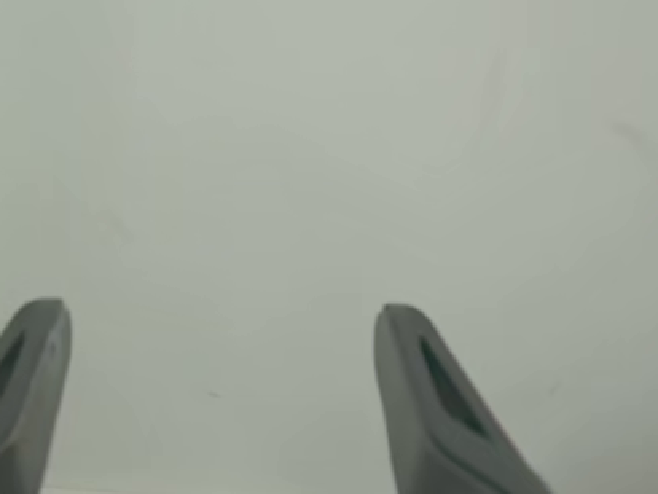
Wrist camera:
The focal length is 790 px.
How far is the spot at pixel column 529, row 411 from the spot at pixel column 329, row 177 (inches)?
11
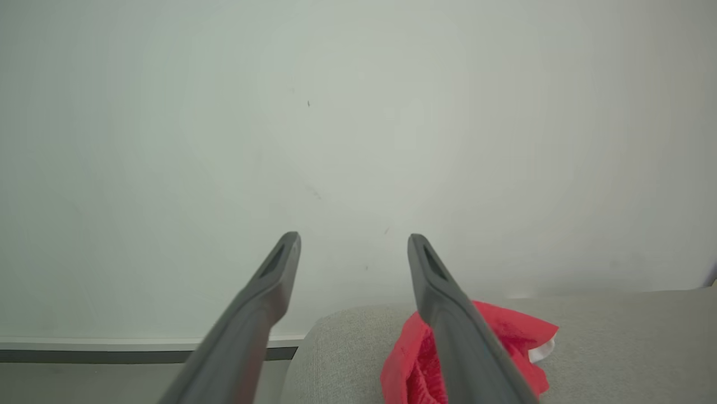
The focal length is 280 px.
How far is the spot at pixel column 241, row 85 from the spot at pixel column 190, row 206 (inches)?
9
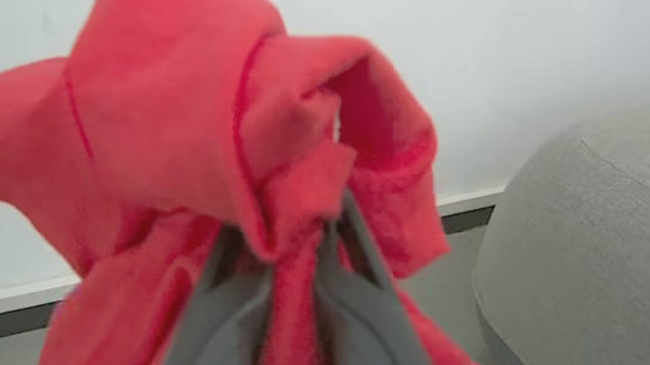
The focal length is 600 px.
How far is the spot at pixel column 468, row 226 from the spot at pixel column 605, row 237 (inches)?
16
